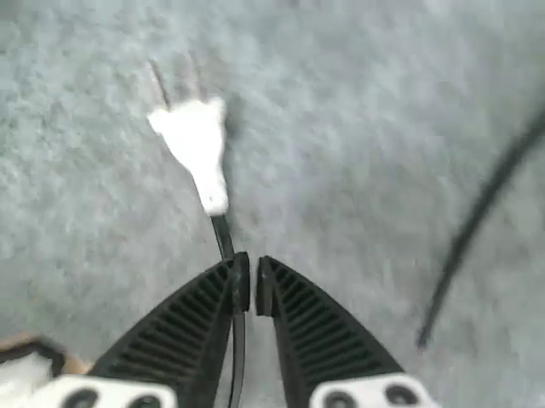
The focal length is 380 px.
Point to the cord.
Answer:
[220,231]

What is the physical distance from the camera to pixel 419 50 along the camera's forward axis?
0.418 feet

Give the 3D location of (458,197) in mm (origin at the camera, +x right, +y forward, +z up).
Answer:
(69, 149, 3)

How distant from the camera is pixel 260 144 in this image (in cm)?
14.1

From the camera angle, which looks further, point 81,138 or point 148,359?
point 81,138

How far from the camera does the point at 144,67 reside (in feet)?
0.43

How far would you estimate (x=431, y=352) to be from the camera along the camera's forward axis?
0.18 meters

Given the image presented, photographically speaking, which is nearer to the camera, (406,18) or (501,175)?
(406,18)

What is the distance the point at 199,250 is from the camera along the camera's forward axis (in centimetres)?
15.9

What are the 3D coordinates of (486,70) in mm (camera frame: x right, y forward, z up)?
(69, 130, 45)

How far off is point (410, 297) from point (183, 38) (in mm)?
136

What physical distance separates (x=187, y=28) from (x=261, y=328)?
126mm

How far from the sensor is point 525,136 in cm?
13.8

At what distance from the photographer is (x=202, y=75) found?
0.430 feet

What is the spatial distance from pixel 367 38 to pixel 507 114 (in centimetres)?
5.7

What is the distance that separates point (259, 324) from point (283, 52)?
11.5 centimetres

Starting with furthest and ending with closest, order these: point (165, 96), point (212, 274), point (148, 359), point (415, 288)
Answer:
point (415, 288) → point (165, 96) → point (212, 274) → point (148, 359)

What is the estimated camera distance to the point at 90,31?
0.13 meters
